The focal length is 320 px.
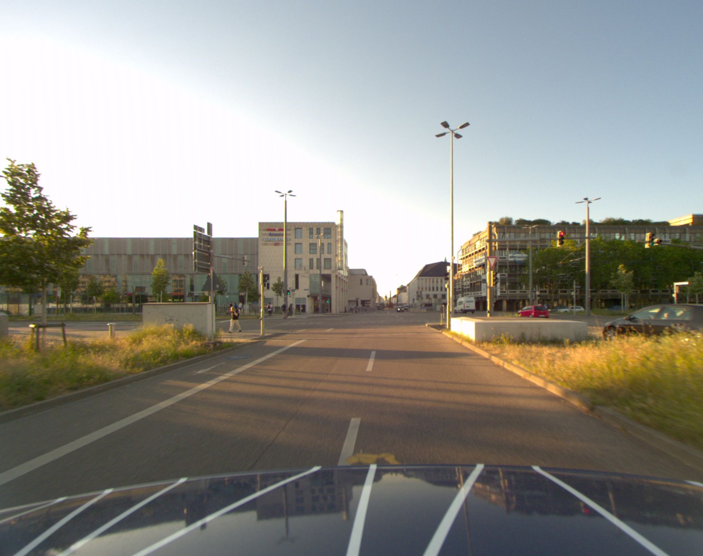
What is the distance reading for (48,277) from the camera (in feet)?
33.6

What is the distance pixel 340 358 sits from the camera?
31.2ft

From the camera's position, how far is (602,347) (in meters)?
8.63

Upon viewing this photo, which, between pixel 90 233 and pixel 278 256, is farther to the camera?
pixel 278 256

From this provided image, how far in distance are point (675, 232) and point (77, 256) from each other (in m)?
109

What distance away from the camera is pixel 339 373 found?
7449 millimetres

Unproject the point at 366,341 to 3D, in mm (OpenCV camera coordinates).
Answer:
(688, 2750, 13362)

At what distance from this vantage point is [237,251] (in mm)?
75445

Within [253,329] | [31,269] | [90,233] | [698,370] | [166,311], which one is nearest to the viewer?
[698,370]

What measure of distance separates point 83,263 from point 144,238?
75.8 meters

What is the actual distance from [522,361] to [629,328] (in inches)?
152

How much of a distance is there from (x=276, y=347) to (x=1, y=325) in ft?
42.5

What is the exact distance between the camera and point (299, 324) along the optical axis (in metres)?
26.7

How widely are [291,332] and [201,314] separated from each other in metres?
7.86

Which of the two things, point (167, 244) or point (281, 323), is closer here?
point (281, 323)

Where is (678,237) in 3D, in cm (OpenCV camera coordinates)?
(7447, -918, 6749)

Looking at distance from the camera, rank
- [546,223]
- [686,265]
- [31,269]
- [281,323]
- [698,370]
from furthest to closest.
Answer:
[546,223]
[686,265]
[281,323]
[31,269]
[698,370]

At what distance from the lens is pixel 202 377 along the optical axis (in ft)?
25.8

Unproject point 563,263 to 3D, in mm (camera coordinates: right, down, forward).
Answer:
(44363, -3067, 63220)

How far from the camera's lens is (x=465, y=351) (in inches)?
389

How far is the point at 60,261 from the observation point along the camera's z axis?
1093 centimetres

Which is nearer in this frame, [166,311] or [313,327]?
[166,311]

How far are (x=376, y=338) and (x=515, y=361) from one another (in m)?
7.61
